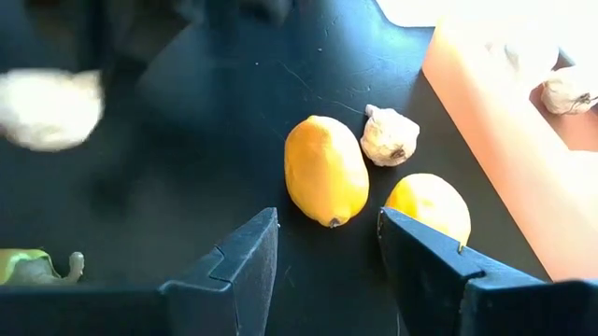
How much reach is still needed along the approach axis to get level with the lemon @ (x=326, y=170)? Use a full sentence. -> The forward offset of the lemon @ (x=326, y=170) from the gripper's fingertips along the approach axis is 6.8 centimetres.
